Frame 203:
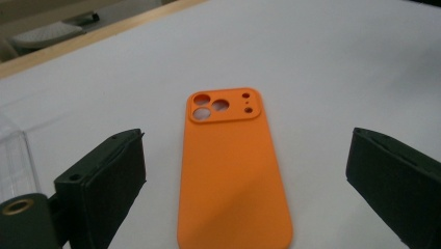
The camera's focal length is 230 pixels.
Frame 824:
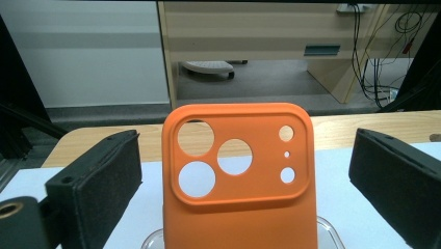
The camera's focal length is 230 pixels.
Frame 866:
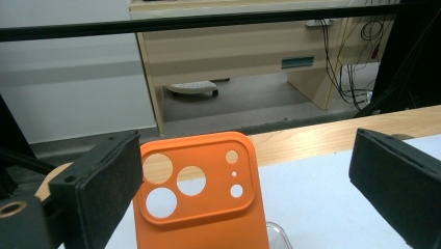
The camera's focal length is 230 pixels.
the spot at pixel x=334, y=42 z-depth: 139.5 centimeters
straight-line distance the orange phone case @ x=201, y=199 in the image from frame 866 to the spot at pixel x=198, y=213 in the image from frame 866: 0.8 centimeters
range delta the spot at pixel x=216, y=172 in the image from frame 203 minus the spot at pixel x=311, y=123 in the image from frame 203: -3.8 centimeters
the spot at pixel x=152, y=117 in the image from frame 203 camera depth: 23.4 centimeters
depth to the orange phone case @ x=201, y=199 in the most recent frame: 13.0 centimeters
